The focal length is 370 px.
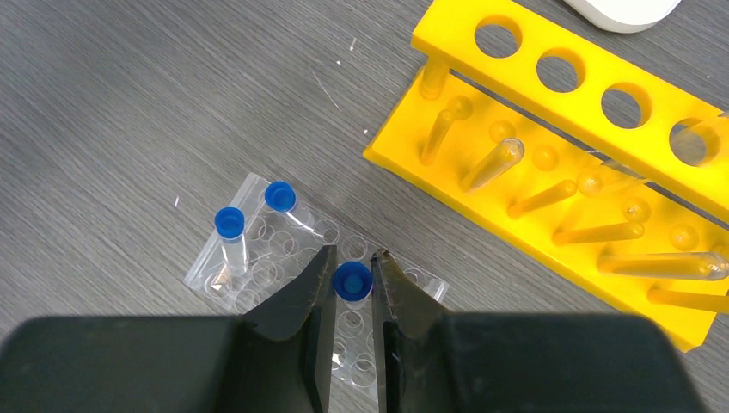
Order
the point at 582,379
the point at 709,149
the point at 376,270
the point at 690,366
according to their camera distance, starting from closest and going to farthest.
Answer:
1. the point at 582,379
2. the point at 376,270
3. the point at 709,149
4. the point at 690,366

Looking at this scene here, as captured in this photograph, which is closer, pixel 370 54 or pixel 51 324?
pixel 51 324

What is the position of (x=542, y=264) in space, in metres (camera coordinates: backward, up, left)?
(-0.240, -0.035, -0.119)

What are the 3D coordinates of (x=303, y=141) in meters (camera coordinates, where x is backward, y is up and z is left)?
(-0.258, 0.048, 0.039)

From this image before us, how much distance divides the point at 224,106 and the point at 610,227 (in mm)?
248

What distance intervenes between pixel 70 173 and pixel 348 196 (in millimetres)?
198

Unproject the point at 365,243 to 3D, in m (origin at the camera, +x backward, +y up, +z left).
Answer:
(-0.243, -0.021, -0.004)

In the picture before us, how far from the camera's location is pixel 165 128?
0.862ft

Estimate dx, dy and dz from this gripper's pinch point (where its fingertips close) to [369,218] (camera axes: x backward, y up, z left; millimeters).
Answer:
(-99, 13, -9)

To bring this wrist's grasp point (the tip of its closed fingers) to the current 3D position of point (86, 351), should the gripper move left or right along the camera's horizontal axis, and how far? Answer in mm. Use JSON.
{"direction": "left", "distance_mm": 21}

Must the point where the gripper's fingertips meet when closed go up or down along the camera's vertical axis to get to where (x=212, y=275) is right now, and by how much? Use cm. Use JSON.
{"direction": "down", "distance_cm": 2.4}

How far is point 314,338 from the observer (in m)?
0.072

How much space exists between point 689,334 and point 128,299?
349mm

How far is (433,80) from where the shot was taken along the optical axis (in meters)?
0.222

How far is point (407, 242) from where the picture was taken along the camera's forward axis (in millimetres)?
245

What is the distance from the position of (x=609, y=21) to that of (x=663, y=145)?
147 mm

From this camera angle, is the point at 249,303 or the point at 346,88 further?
the point at 346,88

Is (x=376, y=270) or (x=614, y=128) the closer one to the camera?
(x=376, y=270)

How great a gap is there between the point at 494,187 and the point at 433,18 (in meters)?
0.110

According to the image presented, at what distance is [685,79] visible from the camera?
0.843 feet

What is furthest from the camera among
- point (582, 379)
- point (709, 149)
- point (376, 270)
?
point (709, 149)

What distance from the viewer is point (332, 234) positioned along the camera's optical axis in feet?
0.804

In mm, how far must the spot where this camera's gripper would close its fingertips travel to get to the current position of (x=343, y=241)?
95

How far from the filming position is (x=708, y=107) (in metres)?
0.159

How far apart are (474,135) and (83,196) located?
0.887 feet

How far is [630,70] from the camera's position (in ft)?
0.534

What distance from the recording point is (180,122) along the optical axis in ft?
0.863
